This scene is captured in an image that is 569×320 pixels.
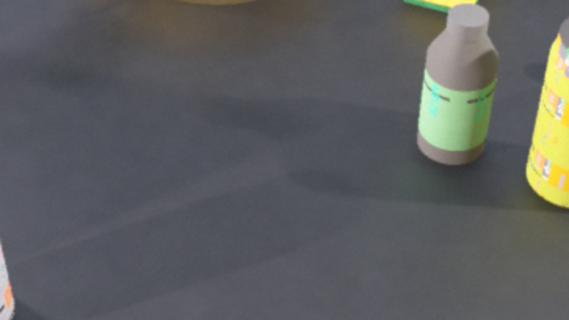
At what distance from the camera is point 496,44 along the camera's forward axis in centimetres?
101.0

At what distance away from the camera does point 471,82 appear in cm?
83.8

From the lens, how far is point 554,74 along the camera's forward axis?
79.6 centimetres

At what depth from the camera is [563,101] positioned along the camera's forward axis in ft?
2.61

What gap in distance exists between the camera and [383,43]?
39.76 inches

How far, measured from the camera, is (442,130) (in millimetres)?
875
